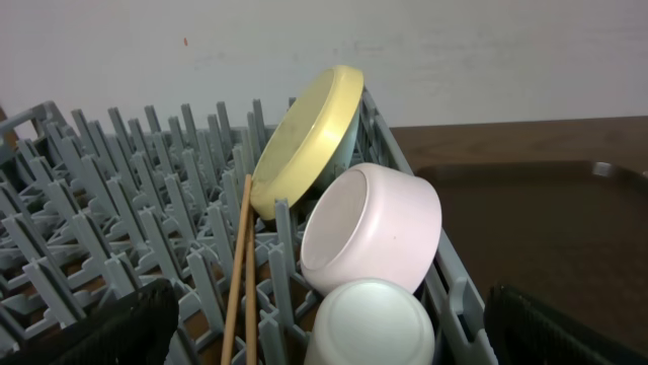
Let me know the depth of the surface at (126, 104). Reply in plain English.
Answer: It's roughly 0.584 metres from the lens.
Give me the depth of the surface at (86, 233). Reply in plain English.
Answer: Somewhere near 0.267 metres.
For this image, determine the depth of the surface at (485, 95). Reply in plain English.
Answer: The camera is 0.597 metres from the surface at (485, 95).
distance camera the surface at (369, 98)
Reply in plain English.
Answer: I'd estimate 0.454 metres.
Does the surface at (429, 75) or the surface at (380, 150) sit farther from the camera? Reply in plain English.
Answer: The surface at (429, 75), by depth.
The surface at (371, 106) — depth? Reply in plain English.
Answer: I'd estimate 0.420 metres.
